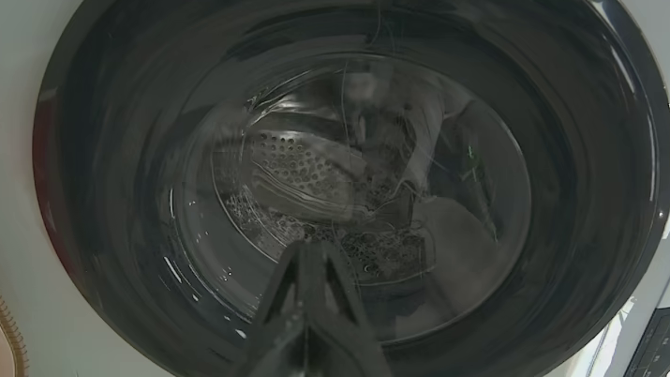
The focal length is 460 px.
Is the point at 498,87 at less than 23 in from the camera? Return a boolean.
True
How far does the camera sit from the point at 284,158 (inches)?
About 15.6 in from the camera.
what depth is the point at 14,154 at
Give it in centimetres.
Around 36.0 cm.
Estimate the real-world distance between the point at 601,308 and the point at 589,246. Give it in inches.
~2.4 in
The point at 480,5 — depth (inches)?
Estimated at 11.6 in.
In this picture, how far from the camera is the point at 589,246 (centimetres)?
35.7 cm.
